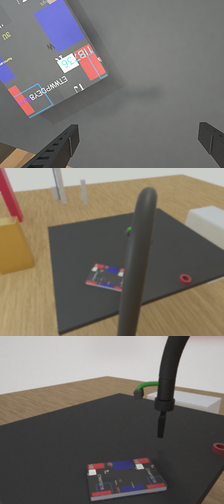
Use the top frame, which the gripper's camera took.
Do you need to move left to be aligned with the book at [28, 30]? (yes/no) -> Yes
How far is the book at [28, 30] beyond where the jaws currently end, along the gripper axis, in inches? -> 3.3 in
